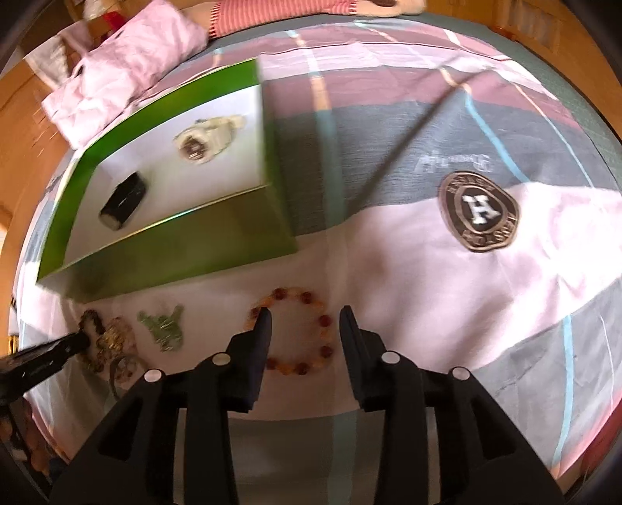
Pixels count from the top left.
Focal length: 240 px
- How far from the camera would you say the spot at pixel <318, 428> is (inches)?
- It's about 4.7 in away.
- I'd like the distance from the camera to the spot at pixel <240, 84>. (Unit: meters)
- 0.217 m or so.
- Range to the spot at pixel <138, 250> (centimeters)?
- Somewhere near 12.4 cm.
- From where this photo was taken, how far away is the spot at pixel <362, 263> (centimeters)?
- The camera is 15.9 cm from the spot at pixel <362, 263>.
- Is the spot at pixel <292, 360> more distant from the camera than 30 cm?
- no
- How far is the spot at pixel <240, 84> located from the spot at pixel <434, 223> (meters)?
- My estimate is 0.248 m.
